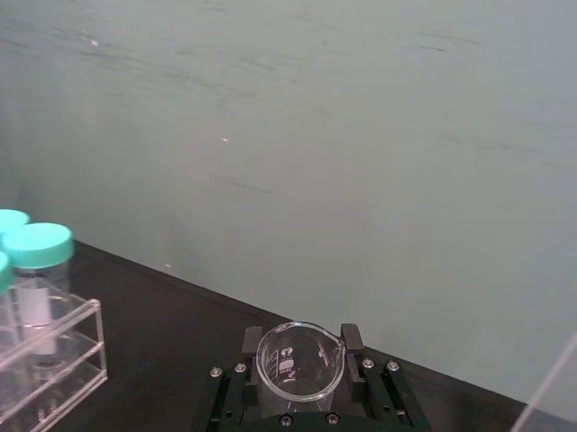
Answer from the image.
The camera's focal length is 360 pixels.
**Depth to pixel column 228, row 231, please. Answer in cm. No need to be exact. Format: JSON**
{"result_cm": 80}

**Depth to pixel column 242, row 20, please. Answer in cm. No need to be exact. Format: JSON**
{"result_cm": 61}

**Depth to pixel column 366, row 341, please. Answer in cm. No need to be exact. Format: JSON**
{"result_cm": 81}

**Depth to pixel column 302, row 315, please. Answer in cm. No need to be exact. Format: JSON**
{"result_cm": 83}

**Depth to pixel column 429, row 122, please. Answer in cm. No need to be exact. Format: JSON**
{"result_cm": 57}

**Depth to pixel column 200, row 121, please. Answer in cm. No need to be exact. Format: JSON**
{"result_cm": 72}

